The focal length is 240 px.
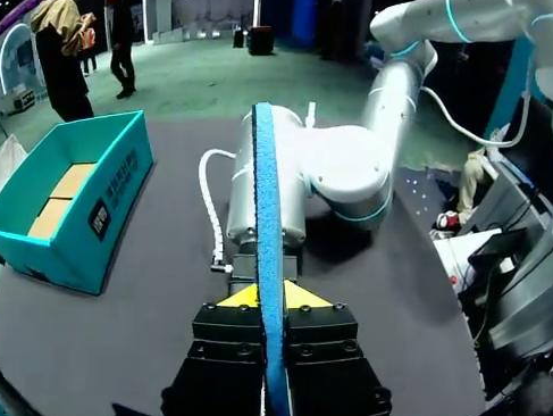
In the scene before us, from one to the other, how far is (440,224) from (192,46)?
664.1cm

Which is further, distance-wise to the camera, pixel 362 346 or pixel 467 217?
pixel 467 217

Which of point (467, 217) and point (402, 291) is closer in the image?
point (402, 291)

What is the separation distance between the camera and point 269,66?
12.619 ft

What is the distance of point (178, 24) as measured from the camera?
15.941ft

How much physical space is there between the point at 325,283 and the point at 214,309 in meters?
0.30

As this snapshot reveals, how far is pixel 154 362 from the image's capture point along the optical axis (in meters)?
0.25

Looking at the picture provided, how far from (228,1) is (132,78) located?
3969 mm

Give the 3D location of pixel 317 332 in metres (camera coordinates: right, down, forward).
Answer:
(0.014, 0.045, 0.078)

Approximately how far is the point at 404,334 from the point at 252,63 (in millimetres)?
4724

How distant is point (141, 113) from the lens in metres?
0.44

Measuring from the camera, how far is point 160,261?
1.202ft

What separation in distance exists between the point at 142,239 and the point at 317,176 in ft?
1.08

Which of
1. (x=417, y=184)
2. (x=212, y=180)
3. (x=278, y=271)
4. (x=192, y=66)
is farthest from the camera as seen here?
(x=192, y=66)

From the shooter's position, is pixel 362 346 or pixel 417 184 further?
pixel 417 184

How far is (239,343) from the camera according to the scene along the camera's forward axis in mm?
76

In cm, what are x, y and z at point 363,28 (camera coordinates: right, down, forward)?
(198.2, -408.9, 412.5)

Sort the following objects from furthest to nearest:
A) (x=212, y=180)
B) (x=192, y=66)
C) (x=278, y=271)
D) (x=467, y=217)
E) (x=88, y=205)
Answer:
(x=192, y=66), (x=467, y=217), (x=212, y=180), (x=88, y=205), (x=278, y=271)

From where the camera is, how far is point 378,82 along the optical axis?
0.37m

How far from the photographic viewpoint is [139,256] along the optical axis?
1.203ft

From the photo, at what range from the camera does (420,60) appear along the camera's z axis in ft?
1.19

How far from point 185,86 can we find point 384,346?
3709 millimetres

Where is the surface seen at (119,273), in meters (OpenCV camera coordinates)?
(-0.268, 0.115, 0.338)
